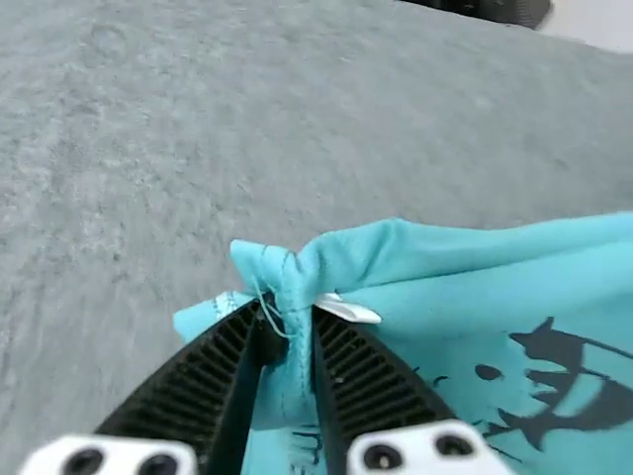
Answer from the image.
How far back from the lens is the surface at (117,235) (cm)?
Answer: Close to 29.7 cm.
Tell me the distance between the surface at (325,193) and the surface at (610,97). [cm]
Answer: It's about 32.2 cm.
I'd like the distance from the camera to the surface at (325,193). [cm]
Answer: Approximately 34.0 cm.
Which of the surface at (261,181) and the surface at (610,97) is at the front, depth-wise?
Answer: Should be the surface at (261,181).
